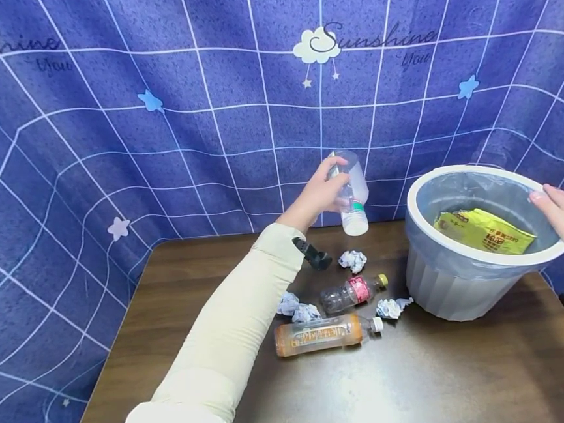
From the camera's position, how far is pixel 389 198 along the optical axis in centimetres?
75.3

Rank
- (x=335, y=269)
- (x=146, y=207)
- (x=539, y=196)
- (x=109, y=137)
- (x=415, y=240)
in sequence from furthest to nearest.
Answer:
(x=146, y=207) > (x=335, y=269) > (x=109, y=137) > (x=415, y=240) > (x=539, y=196)

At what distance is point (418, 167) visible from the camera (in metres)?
0.72

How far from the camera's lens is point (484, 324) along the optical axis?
621mm

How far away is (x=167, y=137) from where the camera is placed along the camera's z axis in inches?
27.05

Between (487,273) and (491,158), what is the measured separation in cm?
43.3

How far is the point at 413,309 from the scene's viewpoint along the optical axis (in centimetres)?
66.9

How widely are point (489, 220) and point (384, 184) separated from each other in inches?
10.10

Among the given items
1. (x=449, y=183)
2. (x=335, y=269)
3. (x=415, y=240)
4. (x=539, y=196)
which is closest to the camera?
(x=539, y=196)

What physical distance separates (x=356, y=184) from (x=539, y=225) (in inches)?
13.75

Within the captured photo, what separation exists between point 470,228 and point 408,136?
25.2 cm

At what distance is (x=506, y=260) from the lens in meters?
0.42

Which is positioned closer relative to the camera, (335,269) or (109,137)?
(109,137)

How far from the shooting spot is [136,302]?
818 mm

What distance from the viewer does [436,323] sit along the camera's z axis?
2.121 ft

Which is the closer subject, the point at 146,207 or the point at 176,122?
the point at 176,122

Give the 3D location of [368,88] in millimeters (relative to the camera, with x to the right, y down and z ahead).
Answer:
(158, -251, 552)

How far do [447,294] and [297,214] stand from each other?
0.34 meters

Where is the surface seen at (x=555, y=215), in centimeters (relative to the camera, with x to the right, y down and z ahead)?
(40.3, 0.7, 41.1)

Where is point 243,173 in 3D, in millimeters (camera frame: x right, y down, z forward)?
(-84, -97, 718)

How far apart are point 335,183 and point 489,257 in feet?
0.88

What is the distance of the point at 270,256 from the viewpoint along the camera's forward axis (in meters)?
0.44

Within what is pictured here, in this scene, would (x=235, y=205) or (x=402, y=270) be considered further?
(x=235, y=205)
